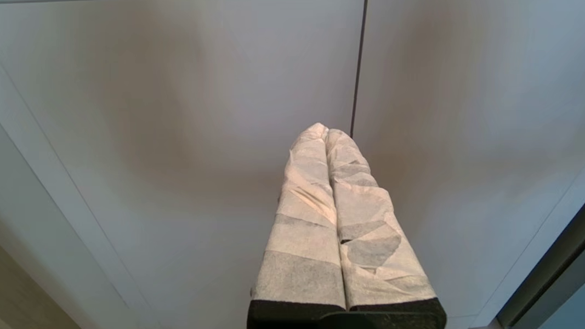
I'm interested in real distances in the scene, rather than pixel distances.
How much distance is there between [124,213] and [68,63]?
11.73 inches

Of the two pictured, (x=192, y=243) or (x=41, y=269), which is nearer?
(x=41, y=269)

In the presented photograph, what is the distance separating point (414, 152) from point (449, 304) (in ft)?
2.207

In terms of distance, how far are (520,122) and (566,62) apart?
0.353 ft

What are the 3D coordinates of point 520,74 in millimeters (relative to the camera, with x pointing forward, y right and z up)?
(530, 336, 133)

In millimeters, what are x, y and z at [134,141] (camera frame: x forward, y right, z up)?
(544, -238, 36)

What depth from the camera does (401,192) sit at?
688 millimetres

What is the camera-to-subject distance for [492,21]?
0.469 m

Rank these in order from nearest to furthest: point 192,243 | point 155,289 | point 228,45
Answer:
point 228,45
point 192,243
point 155,289

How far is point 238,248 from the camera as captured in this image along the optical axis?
0.765 m

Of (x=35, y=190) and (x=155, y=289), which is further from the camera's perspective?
(x=155, y=289)

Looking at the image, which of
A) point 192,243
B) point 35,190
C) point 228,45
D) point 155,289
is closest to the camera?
point 228,45

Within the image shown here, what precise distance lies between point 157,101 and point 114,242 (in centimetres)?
36.2

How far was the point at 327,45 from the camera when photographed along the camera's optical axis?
469 millimetres

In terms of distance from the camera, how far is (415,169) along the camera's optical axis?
648 mm

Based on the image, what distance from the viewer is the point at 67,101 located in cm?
48.6

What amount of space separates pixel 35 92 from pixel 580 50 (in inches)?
29.67

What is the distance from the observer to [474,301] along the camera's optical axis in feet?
3.523

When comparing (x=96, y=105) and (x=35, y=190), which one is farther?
(x=35, y=190)

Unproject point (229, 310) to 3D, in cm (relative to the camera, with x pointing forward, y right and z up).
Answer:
(97.0, -16.7, -38.8)

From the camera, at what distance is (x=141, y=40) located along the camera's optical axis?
1.442ft

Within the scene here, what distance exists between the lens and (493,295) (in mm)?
1055

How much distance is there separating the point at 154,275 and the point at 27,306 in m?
0.267
